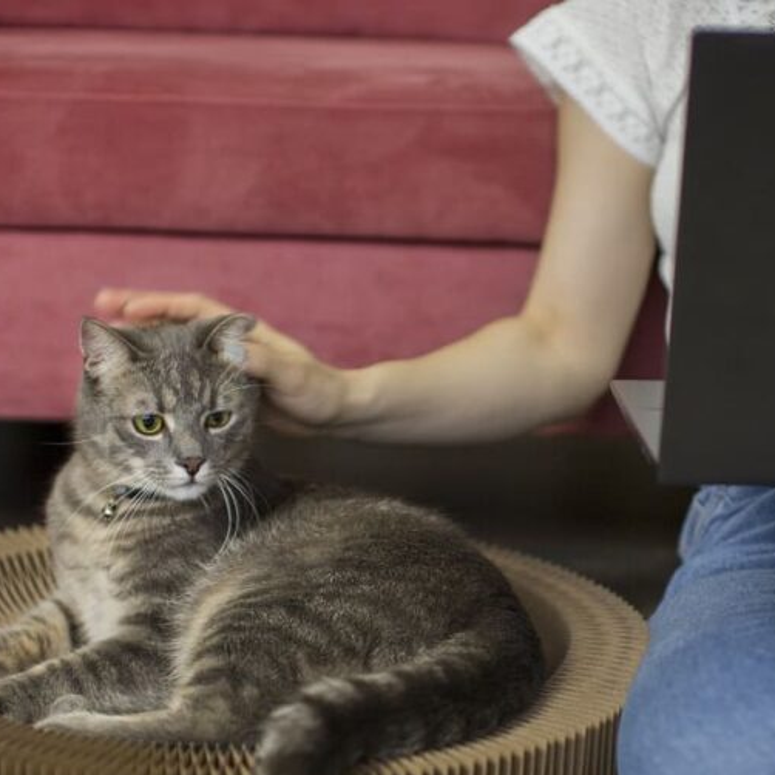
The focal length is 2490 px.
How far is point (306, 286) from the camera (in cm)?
183.4
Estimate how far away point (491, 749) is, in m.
1.35
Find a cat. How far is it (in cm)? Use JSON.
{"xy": [244, 604], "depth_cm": 147.7}
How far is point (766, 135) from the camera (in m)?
1.17
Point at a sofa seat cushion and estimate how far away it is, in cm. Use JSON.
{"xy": [113, 136], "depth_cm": 179.3}
